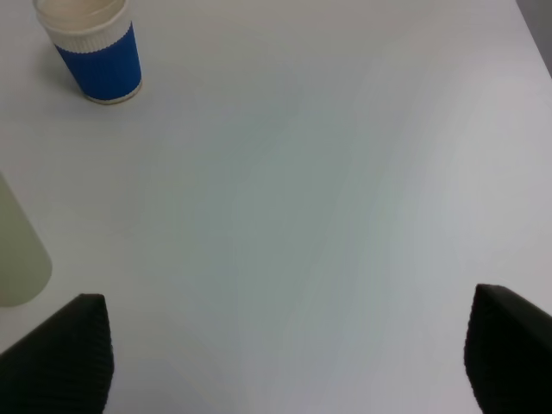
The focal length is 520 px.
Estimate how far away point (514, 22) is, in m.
0.549
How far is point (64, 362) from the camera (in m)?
0.093
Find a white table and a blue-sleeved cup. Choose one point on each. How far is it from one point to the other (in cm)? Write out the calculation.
White table: at (327, 191), depth ≈ 42.4 cm
Blue-sleeved cup: at (93, 47), depth ≈ 42.3 cm
Gap in the image plane ≈ 22.2 cm
Depth gap = 42.4 - 42.3 = 0.1 cm
Total distance = √(gap in the image plane² + depth gap²) = √(22.2² + 0.1²) = 22.2 cm
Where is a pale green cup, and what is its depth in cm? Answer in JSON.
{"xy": [16, 251], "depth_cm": 34.3}
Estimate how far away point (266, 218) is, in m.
0.410
